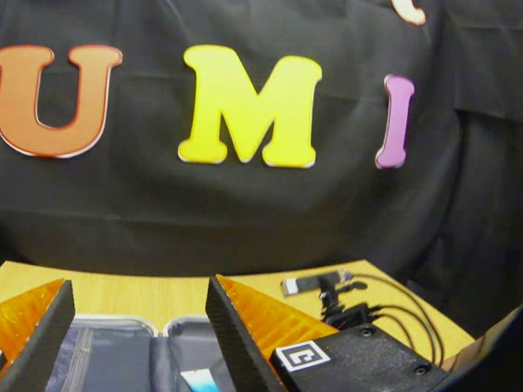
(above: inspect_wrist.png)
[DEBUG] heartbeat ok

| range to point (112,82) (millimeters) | 518 |
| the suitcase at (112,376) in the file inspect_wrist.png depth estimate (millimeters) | 318 |
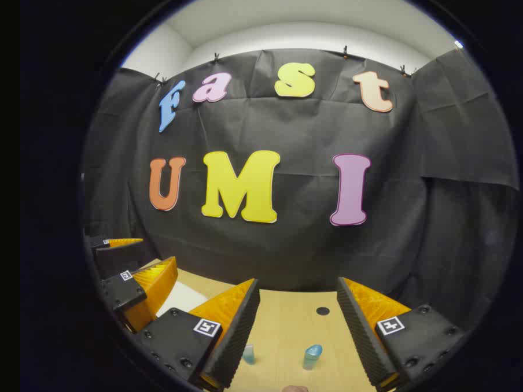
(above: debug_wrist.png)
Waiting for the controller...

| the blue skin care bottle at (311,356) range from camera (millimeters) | 325 |
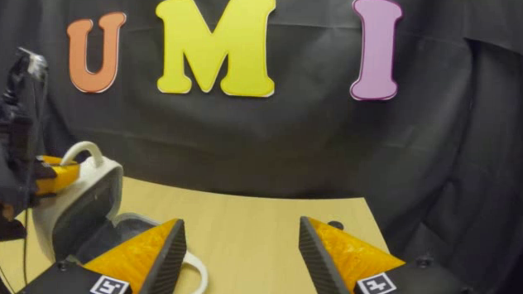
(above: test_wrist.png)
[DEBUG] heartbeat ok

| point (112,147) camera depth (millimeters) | 880 |
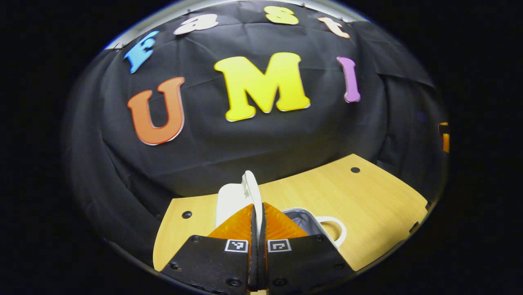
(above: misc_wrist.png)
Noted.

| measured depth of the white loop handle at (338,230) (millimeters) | 269 |
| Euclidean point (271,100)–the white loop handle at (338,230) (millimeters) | 556 |
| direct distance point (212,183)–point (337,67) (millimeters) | 858 |
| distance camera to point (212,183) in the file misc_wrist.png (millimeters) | 530 |
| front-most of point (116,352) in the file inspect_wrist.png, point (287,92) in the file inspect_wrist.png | point (116,352) in the file inspect_wrist.png |
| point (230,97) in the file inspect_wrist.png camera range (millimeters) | 610 |
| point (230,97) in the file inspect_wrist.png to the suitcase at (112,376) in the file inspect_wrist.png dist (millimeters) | 639 |
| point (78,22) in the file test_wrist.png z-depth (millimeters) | 709 |
